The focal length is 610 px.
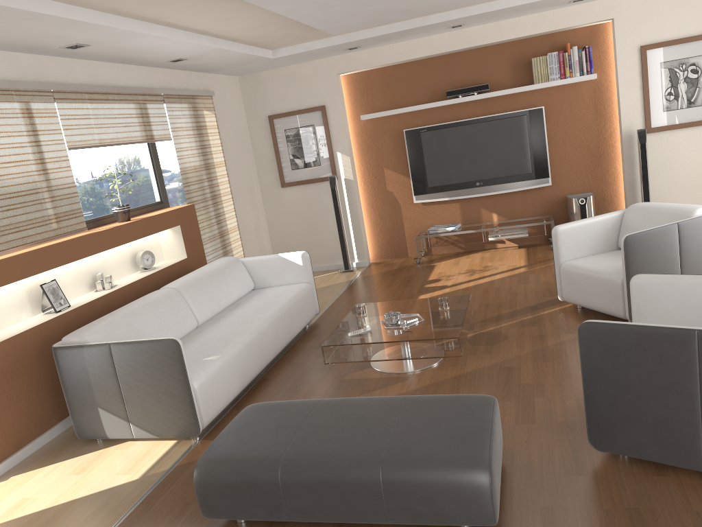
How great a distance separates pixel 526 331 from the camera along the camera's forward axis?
4449 millimetres

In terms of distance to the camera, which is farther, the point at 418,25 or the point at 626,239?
the point at 418,25

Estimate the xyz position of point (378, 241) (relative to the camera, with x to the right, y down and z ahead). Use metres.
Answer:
(0.35, -0.27, 7.69)

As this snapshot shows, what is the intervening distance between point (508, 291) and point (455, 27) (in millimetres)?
2892

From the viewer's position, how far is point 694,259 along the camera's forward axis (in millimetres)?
4216

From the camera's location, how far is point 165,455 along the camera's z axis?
3465 millimetres

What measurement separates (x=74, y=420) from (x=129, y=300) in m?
1.32

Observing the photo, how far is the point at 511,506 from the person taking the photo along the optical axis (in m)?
2.51

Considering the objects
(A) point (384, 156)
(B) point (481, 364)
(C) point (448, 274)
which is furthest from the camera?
(A) point (384, 156)

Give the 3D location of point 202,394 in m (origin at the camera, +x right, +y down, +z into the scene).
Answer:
(-0.87, 0.76, 3.56)

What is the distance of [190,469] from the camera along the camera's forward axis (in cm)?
327

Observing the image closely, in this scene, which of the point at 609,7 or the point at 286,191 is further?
the point at 286,191

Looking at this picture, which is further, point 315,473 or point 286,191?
point 286,191

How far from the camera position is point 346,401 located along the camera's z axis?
2962mm

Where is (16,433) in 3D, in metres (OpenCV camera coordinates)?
(-2.05, 1.04, 3.72)

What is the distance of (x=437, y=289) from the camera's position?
5.94 metres

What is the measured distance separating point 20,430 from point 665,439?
11.7ft

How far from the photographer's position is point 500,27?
21.3 ft

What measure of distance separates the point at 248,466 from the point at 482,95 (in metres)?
5.36

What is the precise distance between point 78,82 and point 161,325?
2047mm

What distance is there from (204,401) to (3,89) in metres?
2.45

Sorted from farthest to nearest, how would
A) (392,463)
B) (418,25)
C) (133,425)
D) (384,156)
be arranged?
(384,156) > (418,25) > (133,425) > (392,463)

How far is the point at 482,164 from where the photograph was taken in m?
7.04
